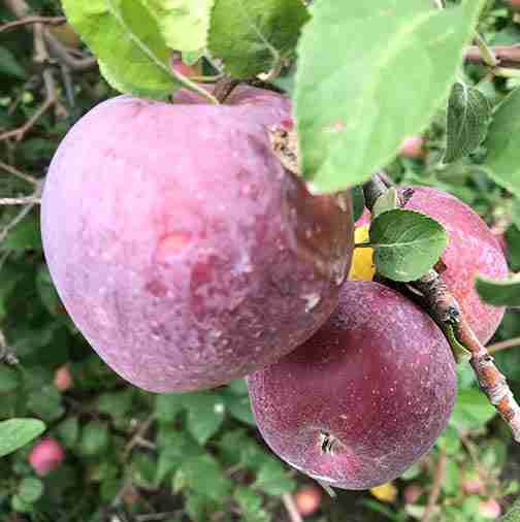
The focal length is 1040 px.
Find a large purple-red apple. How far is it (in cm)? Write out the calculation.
Position in the image: (190, 238)
Endpoints: (72, 130), (301, 340)
Size in the image = √((301 - 72)² + (340 - 130)²) = 311 px
Actual size ≈ 8.6 cm
Depth = focal length · actual size / size in the image = 1040 · 8.6 / 311 = 28.8 cm
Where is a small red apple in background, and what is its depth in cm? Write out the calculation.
Position in the image: (359, 390)
Endpoints: (285, 460), (431, 320)
Size in the image = √((431 - 285)² + (460 - 320)²) = 202 px
Actual size ≈ 7.0 cm
Depth = focal length · actual size / size in the image = 1040 · 7.0 / 202 = 36.0 cm
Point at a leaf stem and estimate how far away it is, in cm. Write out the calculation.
Position in the image: (486, 52)
Endpoints: (475, 33), (494, 67)
Size in the image = √((494 - 475)² + (67 - 33)²) = 39 px
Actual size ≈ 1.4 cm
Depth = focal length · actual size / size in the image = 1040 · 1.4 / 39 = 37.3 cm
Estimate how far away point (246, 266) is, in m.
0.285
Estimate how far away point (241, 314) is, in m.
0.291
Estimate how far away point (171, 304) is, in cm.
28.7
